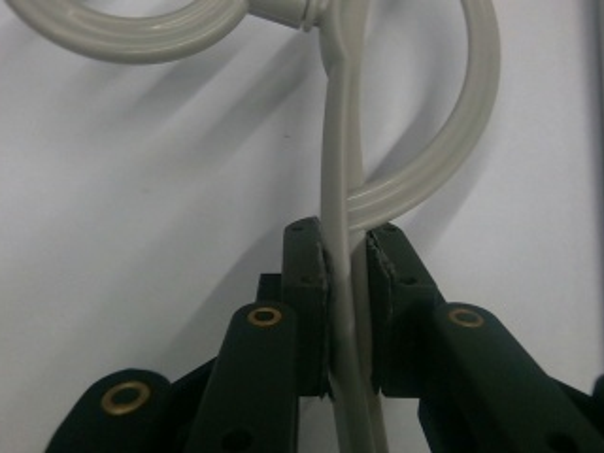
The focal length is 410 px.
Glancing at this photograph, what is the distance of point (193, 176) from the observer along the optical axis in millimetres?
122

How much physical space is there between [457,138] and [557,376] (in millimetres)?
67

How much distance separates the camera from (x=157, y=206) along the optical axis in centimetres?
11.9

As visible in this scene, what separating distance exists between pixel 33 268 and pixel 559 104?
16.7 centimetres

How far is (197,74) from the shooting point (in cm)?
13.2

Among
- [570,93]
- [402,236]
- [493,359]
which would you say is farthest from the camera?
[570,93]

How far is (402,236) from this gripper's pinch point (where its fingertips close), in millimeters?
28

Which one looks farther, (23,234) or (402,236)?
(23,234)

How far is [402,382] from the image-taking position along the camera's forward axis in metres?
0.075

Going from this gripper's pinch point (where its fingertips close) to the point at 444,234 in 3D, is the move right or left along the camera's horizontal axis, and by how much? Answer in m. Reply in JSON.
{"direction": "right", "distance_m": 0.031}

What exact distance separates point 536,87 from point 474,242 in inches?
2.38

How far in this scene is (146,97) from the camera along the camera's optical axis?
5.10 inches

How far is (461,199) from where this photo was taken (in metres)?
0.121

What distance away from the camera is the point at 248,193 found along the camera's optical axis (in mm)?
120

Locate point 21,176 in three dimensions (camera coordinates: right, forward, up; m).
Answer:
(-0.083, 0.121, 0.015)

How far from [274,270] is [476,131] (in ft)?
0.210

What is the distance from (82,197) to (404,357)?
99 mm

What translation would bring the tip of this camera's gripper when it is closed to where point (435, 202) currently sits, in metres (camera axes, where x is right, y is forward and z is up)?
(0.028, 0.005, 0.014)

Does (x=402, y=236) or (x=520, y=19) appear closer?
(x=402, y=236)

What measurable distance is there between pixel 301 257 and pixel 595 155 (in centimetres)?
10.6

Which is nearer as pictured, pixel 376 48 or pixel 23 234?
pixel 23 234

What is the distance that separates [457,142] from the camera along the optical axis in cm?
9.9

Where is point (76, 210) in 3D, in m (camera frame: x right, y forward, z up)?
(-0.065, 0.118, 0.005)

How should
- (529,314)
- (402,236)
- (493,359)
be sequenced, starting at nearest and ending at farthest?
(493,359), (402,236), (529,314)

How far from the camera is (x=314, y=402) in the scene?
0.085 m

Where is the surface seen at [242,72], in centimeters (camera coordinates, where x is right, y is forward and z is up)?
(-1.9, 13.3, 5.0)

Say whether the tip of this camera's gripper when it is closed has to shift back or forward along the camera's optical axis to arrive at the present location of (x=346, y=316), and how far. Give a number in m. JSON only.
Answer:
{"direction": "back", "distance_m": 0.032}
